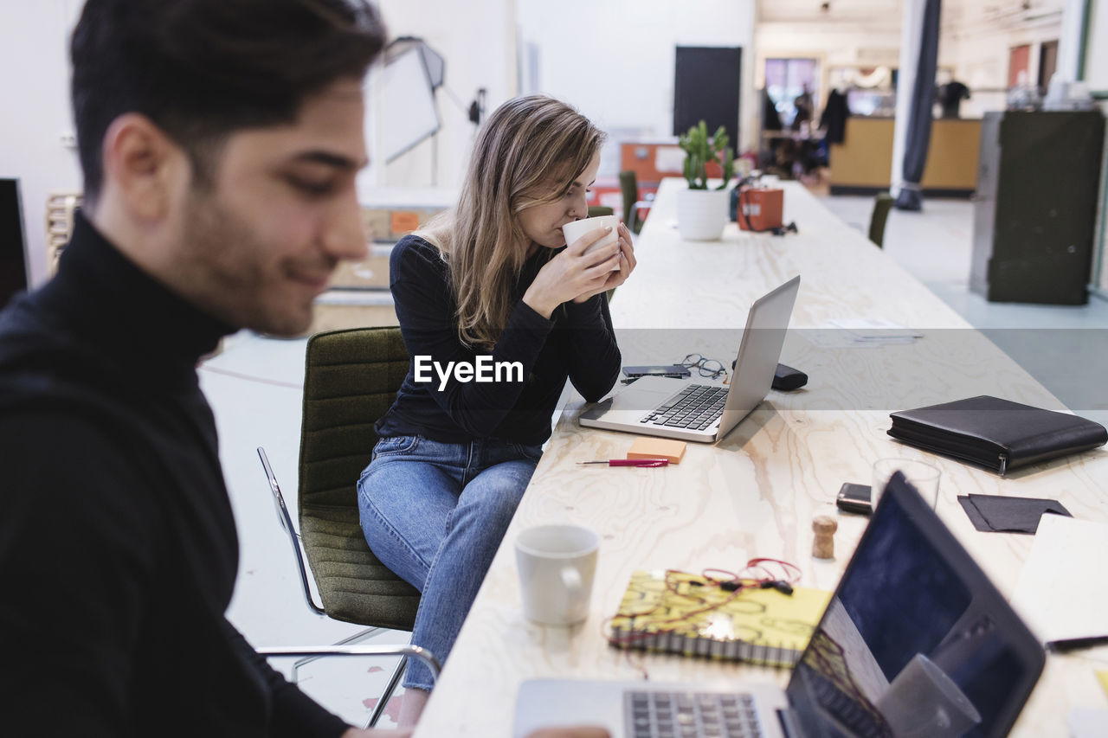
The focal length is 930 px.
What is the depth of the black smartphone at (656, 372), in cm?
200.6
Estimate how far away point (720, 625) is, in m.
1.000
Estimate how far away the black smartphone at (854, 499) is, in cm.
132.1
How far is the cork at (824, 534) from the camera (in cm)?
117.0
